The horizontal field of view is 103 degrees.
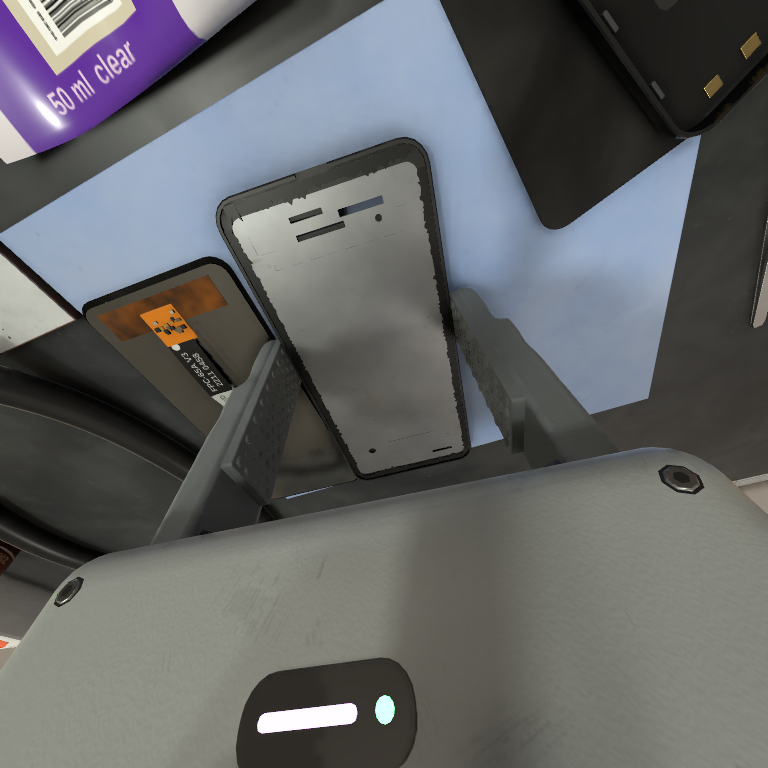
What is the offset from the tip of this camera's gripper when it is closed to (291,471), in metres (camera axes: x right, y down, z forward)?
(-0.054, 0.083, 0.056)

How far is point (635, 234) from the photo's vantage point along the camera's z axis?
4.76 inches

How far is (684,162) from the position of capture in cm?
10.7

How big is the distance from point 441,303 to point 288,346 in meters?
0.069

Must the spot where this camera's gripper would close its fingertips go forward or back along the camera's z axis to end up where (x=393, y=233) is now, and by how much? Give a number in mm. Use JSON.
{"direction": "back", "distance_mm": 34}

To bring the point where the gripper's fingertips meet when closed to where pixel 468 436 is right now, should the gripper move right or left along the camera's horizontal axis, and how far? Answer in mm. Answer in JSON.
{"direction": "right", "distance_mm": 56}

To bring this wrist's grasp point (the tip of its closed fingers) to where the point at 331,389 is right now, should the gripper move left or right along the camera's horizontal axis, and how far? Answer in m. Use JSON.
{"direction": "left", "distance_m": 0.019}

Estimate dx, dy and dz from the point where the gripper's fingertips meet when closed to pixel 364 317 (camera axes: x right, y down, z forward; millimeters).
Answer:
(-2, -3, -15)

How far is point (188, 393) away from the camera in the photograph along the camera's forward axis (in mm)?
156

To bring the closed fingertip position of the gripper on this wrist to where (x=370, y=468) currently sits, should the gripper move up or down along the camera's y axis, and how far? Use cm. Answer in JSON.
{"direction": "down", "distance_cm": 7.8}

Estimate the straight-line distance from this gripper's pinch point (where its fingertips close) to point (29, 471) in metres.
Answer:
0.238

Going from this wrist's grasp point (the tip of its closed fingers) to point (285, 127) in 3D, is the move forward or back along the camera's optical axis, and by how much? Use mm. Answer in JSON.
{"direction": "back", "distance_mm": 48}

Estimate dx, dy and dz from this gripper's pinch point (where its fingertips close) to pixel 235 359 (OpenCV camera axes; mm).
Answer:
(-64, 13, 1)

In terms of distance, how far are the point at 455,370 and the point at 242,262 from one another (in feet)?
0.333

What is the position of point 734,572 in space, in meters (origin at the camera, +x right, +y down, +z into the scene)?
(0.036, 0.020, 0.032)

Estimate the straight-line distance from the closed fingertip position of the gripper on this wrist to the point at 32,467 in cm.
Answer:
23.3

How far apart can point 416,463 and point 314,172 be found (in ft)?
0.510

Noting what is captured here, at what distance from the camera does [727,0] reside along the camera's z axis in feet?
0.270

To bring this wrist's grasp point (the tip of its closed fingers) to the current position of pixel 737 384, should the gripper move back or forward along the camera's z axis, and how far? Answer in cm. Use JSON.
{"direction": "forward", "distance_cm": 3.2}

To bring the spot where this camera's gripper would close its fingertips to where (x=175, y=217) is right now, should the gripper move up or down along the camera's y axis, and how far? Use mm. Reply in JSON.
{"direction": "up", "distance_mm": 35}
